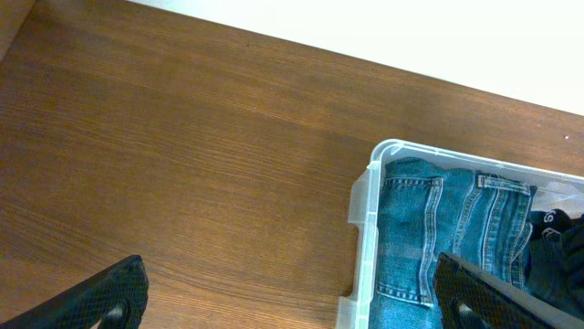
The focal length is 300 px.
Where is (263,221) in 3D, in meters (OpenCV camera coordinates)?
(-0.043, 0.082, 0.433)

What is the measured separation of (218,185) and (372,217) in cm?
23.2

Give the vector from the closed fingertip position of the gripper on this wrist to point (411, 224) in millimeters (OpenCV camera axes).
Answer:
(138, 34, 245)

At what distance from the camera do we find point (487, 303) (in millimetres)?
70

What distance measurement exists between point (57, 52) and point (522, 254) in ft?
2.371

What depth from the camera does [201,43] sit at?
0.497 meters

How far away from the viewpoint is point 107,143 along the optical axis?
438mm

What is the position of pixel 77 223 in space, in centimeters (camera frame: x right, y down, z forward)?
(-29.8, 8.0, 40.5)

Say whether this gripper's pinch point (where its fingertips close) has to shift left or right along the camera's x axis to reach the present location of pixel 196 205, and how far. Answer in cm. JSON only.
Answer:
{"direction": "left", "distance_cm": 13.8}

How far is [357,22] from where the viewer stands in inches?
17.84

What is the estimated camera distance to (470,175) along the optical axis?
1.115ft

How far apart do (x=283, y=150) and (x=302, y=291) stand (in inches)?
8.18

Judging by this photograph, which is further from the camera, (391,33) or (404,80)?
(404,80)

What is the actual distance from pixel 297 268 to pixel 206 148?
223 millimetres

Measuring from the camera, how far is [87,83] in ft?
1.504

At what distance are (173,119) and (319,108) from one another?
232mm

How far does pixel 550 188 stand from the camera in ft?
1.210

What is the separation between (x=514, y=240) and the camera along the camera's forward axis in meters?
0.349

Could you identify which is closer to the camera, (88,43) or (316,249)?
(316,249)

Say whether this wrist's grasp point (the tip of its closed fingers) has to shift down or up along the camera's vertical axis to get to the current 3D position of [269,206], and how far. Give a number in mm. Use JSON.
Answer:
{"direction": "down", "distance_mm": 28}

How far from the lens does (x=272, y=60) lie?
0.503 meters

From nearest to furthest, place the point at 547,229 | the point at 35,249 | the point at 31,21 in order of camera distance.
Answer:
1. the point at 547,229
2. the point at 35,249
3. the point at 31,21

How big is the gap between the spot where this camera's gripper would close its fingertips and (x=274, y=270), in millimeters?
343

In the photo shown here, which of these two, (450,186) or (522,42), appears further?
(522,42)

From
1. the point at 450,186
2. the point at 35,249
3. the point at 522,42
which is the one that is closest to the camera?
the point at 450,186

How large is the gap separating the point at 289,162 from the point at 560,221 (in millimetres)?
358

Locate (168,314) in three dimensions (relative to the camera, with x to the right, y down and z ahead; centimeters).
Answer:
(-16.4, 19.7, 38.8)
